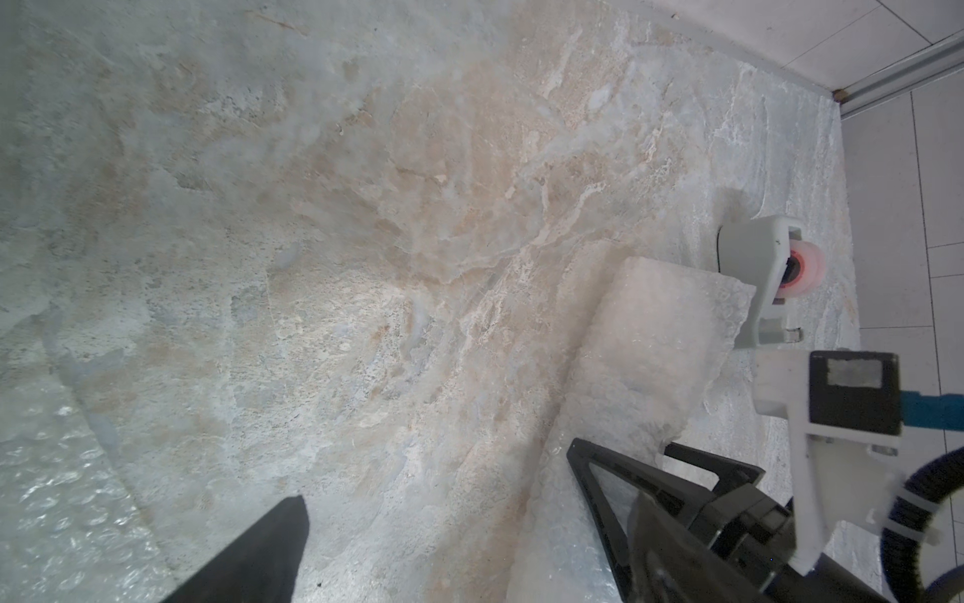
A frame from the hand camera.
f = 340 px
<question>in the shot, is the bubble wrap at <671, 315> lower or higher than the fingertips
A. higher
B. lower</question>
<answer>A</answer>
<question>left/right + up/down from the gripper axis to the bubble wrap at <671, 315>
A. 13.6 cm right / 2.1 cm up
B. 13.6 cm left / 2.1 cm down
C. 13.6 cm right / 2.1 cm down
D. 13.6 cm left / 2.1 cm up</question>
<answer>C</answer>
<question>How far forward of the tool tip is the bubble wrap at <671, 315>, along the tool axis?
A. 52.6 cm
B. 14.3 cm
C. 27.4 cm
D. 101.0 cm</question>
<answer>B</answer>
